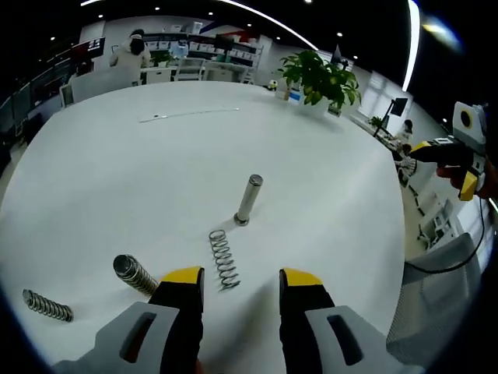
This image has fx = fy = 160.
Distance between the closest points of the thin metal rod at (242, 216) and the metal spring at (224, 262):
0.019 m
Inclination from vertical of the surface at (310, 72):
5°
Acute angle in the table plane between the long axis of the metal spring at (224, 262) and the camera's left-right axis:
71°
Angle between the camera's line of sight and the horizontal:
40°
